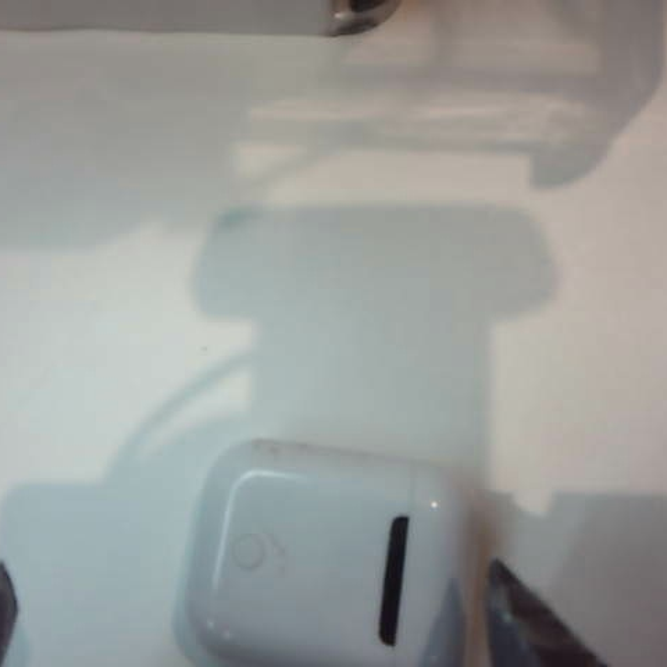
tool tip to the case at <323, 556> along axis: 0.015 m
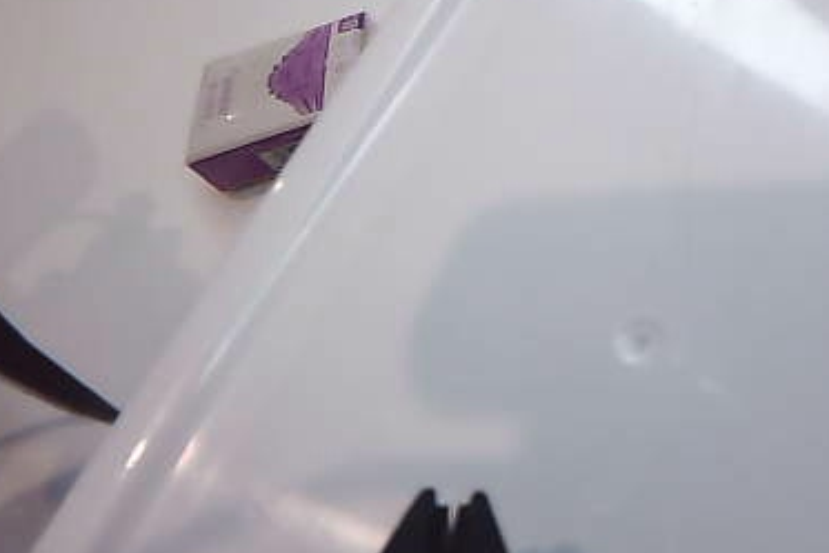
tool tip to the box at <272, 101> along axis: 0.273 m
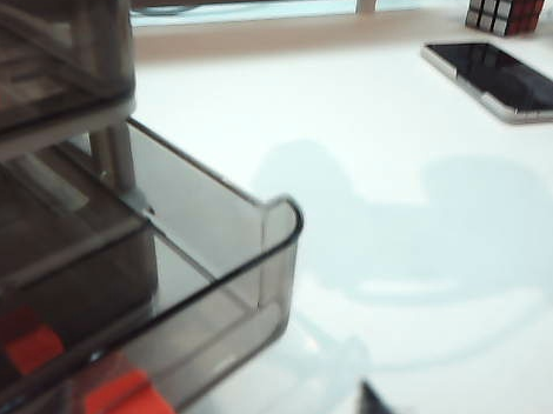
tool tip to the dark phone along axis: 0.385 m
